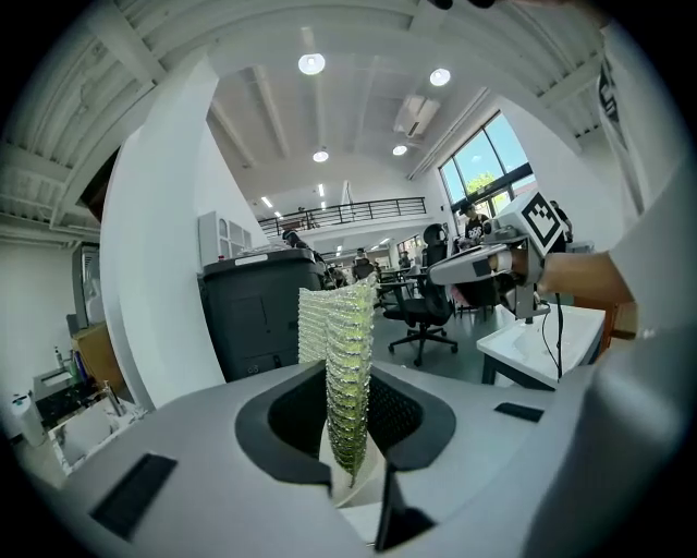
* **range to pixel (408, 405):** 62 millimetres
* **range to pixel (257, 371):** 609 millimetres
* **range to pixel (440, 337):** 1354 millimetres
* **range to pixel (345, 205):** 5659 millimetres
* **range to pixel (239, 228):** 2087 millimetres
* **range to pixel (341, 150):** 5020 millimetres
